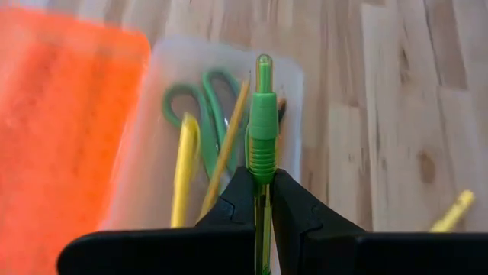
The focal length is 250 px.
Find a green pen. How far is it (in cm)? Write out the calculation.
Location: (261, 138)
Edges: (246, 163), (276, 165)
Span in pixels = √((276 - 246)² + (165 - 163)²) = 30 px
Real span ≈ 1.2 cm
Depth = focal length × real span / span in pixels = 250 × 1.2 / 30 = 10.0 cm
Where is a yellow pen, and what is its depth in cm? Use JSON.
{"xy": [188, 149], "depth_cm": 20.4}
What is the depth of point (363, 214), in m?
0.232
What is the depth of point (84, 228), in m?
0.191
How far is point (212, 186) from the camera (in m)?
0.205
